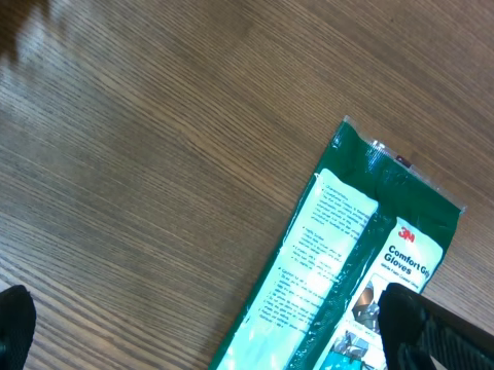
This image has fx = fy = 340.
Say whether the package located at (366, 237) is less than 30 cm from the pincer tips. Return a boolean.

True

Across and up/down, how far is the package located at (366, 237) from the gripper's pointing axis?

Right: 11.8 cm, then down: 7.2 cm

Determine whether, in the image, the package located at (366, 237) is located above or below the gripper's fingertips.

Above

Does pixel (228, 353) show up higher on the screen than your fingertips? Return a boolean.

False

